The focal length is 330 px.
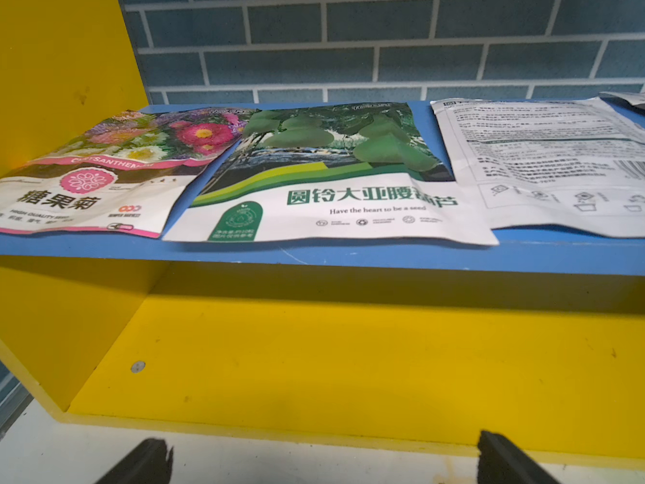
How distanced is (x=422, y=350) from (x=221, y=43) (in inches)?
15.77

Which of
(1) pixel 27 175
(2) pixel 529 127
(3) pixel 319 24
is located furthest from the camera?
(3) pixel 319 24

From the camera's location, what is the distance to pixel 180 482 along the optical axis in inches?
7.03

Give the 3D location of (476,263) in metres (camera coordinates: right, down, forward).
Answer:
(0.055, 0.008, 0.116)

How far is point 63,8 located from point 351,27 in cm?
27.8

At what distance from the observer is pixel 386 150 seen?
0.165 m

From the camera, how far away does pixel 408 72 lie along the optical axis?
0.402 metres

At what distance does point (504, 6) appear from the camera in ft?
1.184

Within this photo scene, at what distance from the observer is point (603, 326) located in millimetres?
247

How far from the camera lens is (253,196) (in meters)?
0.137

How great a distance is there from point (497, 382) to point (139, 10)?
20.29 inches

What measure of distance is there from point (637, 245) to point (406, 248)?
0.075 m

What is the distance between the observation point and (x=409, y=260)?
0.117 m

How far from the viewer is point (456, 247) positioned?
11.2 centimetres

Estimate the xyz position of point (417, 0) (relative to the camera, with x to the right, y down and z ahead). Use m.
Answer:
(0.104, -0.245, 0.367)

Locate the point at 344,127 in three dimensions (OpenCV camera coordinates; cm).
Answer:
(1.4, -6.6, 20.6)

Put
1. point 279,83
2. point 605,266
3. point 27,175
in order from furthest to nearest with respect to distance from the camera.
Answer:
1. point 279,83
2. point 27,175
3. point 605,266

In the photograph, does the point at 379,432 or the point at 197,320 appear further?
the point at 197,320

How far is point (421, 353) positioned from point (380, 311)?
46mm

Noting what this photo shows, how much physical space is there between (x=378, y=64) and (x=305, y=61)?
90 millimetres

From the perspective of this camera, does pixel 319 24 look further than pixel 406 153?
Yes

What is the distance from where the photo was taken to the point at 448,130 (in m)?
0.198

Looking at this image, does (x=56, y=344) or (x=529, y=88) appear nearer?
(x=56, y=344)
